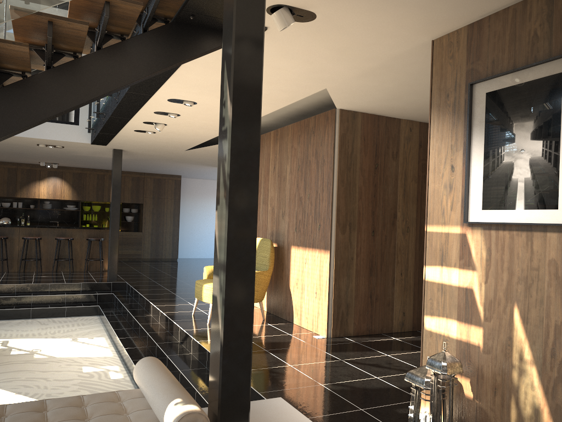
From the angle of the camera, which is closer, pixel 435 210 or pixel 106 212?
pixel 435 210

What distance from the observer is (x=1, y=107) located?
9.45ft

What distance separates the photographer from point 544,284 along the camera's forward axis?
8.77 feet

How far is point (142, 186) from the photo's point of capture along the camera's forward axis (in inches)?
587

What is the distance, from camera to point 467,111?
10.4ft

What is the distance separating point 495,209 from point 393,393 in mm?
1781

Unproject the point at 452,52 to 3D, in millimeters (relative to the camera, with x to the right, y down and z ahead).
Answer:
(1181, -1136, 3351)

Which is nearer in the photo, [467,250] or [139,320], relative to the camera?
[467,250]

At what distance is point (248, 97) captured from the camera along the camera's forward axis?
8.34ft

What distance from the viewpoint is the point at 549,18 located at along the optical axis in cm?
271

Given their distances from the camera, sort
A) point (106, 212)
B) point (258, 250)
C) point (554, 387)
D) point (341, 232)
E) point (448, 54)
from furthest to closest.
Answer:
point (106, 212), point (258, 250), point (341, 232), point (448, 54), point (554, 387)

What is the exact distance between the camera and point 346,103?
5448 millimetres

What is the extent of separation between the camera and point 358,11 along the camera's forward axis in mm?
3108

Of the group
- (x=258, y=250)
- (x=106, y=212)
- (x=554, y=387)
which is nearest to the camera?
(x=554, y=387)

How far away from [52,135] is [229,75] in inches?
301

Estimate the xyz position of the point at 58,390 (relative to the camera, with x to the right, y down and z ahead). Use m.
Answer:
(-2.37, 1.84, 5.19)

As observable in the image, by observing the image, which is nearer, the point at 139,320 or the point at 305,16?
the point at 305,16

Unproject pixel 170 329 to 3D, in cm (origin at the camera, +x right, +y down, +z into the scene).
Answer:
(-145, 147, 639)

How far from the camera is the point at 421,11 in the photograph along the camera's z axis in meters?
3.07

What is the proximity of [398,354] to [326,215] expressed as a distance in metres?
1.76

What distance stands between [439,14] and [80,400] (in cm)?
316

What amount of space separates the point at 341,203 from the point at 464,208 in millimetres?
2640

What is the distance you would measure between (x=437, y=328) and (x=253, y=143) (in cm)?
188
